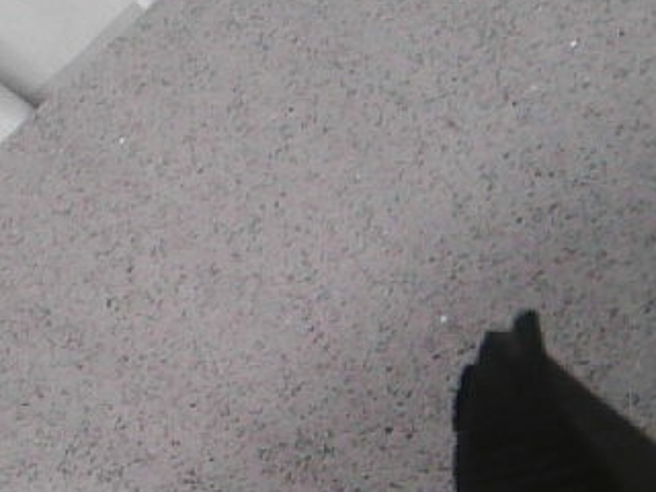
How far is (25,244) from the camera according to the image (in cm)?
53.4

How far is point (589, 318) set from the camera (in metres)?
0.431

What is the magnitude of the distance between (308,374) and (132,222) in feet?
0.415

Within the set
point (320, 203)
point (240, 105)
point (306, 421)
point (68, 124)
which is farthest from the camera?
point (68, 124)

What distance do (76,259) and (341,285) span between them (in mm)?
146

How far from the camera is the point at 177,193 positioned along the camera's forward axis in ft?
1.686

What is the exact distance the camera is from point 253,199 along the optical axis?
49.8cm

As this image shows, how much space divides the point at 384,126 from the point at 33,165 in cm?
20.2

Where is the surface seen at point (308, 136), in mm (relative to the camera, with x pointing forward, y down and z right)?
(500, -54, -9)

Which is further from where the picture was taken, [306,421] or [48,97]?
[48,97]

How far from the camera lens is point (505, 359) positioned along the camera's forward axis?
0.111 m

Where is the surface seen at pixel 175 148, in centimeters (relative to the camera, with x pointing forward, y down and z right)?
(52.4, -5.0, -7.9)

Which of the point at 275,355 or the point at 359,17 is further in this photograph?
the point at 359,17

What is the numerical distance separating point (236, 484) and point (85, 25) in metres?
0.276

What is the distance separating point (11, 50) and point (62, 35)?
0.031 metres

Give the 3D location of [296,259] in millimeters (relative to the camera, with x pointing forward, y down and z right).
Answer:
(480, 6, -15)

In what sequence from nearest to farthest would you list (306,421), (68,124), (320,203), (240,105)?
1. (306,421)
2. (320,203)
3. (240,105)
4. (68,124)

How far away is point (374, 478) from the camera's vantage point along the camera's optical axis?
1.434 ft

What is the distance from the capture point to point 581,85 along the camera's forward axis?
1.520ft

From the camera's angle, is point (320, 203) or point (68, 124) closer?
point (320, 203)

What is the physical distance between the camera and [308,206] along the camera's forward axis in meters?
0.487

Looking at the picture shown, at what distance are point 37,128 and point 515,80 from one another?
10.43 inches

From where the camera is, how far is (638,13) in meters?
0.465
